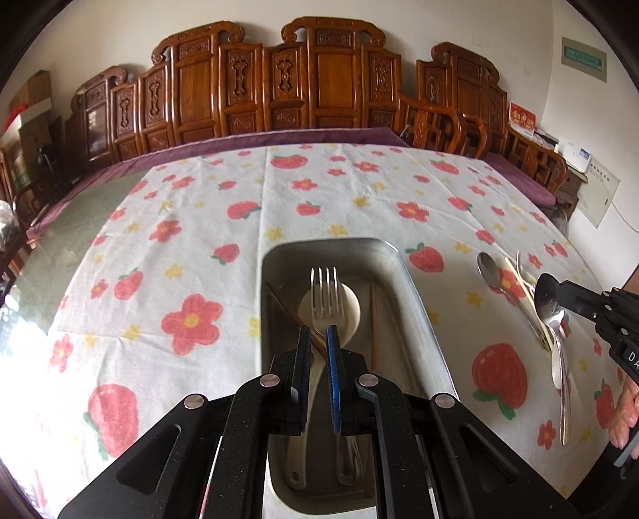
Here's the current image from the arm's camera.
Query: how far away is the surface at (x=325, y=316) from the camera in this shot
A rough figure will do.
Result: ~20 cm.
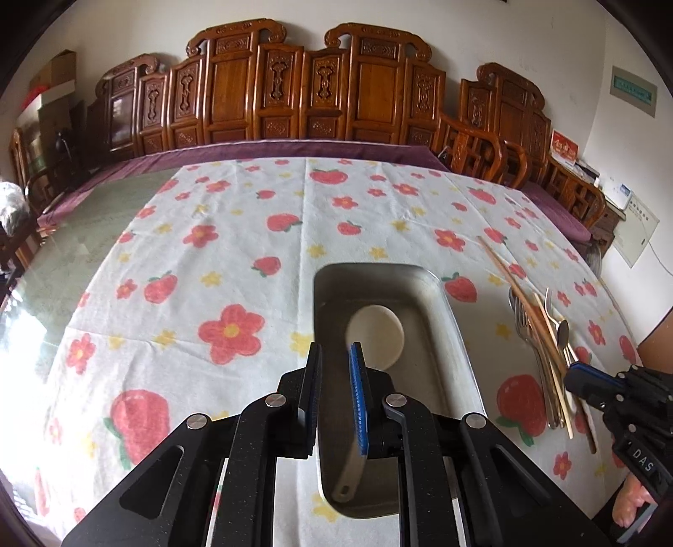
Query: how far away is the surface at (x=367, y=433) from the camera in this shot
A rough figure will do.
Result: ~7 cm.
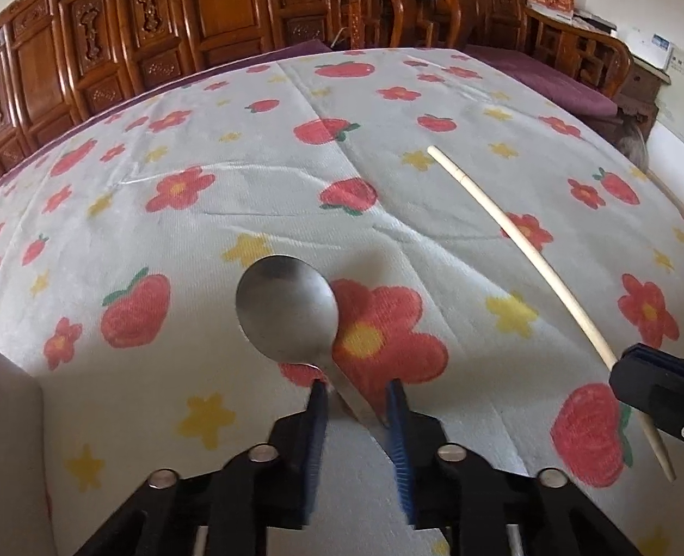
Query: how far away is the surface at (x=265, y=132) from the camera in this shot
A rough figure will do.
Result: ~27 cm.
